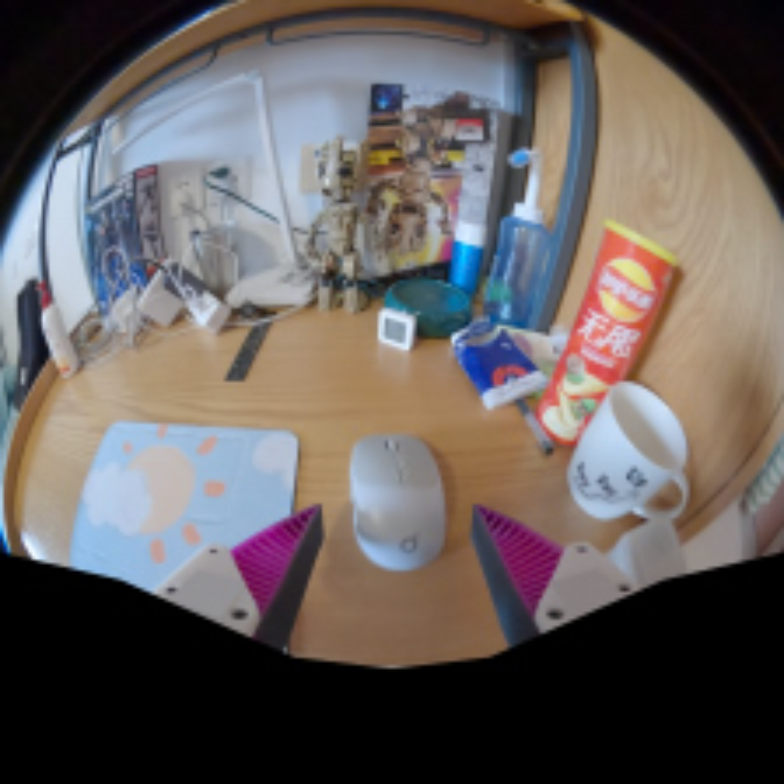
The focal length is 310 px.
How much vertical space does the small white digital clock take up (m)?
It's 0.041 meters tall.
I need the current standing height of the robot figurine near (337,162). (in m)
It's 0.231 meters tall.
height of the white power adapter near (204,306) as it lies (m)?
It's 0.096 meters tall.
